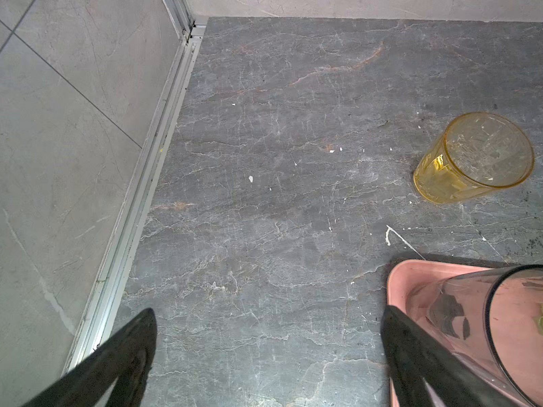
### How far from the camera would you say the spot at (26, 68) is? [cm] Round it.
About 24 cm from the camera.

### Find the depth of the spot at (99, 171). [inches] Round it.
Estimated at 14 in.

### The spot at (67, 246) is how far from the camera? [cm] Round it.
Roughly 32 cm.

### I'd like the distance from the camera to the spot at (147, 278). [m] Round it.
It's roughly 0.32 m from the lens.

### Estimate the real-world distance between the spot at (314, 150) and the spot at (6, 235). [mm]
386 mm or so.

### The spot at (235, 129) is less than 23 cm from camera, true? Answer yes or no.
no

